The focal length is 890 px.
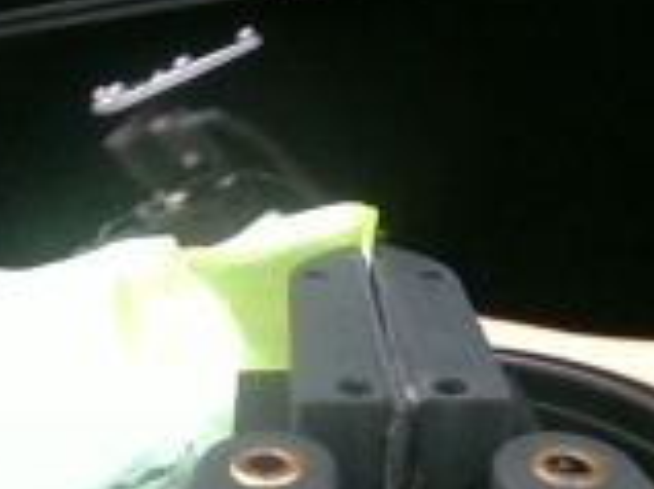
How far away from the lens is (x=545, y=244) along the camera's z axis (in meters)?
1.32

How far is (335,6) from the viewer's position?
4.191 ft

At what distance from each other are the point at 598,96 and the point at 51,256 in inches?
37.82

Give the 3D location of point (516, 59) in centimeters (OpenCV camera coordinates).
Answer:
(25.7, -25.3, 124.0)

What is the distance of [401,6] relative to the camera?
125.2 cm

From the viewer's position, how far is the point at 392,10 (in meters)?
1.26

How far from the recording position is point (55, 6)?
1.36m

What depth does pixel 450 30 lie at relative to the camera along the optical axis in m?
1.25

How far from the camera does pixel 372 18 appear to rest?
1270 mm

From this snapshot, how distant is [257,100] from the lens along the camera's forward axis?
1368 millimetres

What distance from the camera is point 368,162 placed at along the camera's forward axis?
1.35m

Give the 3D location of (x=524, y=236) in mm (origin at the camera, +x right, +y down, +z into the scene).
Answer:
(289, -11, 1330)

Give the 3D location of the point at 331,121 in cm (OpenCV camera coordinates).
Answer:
(0.5, -18.5, 134.7)
